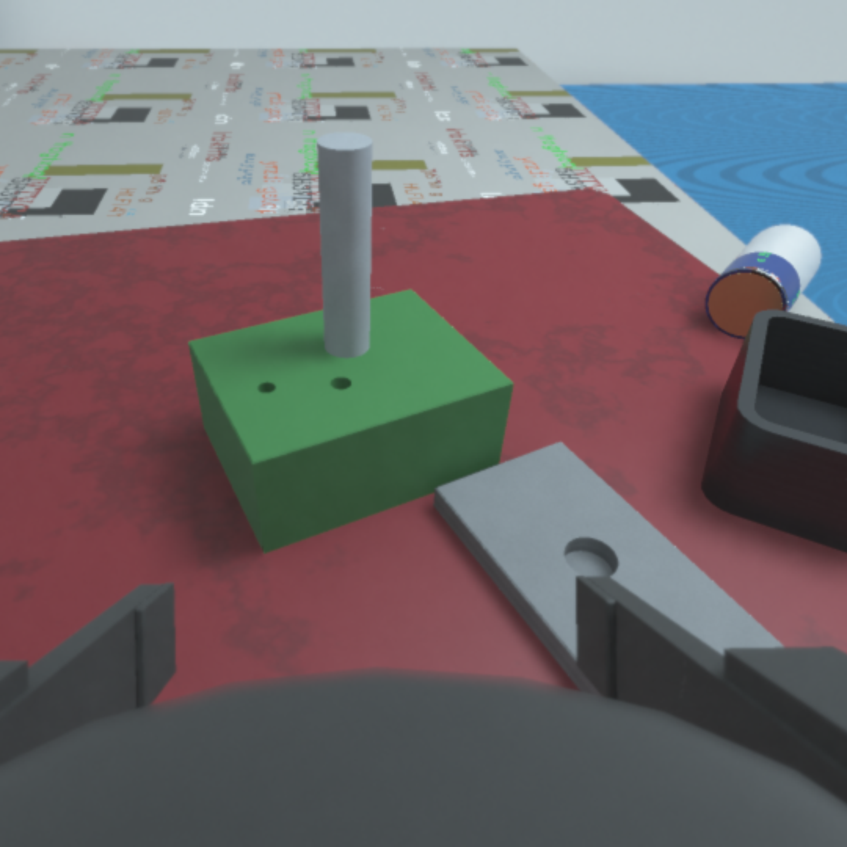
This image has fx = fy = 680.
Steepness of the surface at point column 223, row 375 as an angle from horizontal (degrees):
0
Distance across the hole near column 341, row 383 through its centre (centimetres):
0.7
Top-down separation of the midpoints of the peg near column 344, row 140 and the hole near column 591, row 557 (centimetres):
9.8
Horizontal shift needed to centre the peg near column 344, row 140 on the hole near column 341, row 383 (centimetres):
2.2
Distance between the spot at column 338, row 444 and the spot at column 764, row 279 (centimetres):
21.0
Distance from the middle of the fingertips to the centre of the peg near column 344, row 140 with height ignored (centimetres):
10.7
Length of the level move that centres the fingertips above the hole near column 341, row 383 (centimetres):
8.5
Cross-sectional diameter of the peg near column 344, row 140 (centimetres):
1.5
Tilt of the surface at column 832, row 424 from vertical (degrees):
90
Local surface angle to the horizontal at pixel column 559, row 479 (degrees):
0
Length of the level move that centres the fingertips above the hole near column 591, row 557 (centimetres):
7.6
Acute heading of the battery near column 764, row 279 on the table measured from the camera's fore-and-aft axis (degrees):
33
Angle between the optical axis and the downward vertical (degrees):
50
